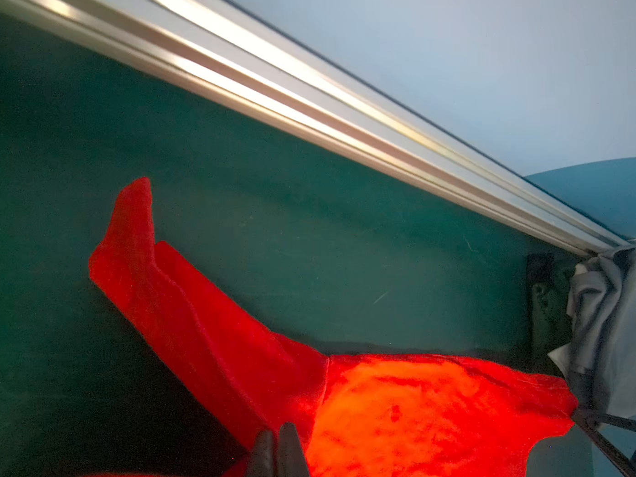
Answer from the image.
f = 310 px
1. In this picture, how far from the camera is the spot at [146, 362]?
roughly 18.1 centimetres
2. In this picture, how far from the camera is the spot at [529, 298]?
roughly 51.3 centimetres
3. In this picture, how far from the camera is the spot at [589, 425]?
roughly 39.9 centimetres
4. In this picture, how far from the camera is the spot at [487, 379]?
roughly 38.3 centimetres
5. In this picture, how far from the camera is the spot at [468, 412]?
roughly 37.3 centimetres
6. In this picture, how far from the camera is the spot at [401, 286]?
roughly 34.0 centimetres
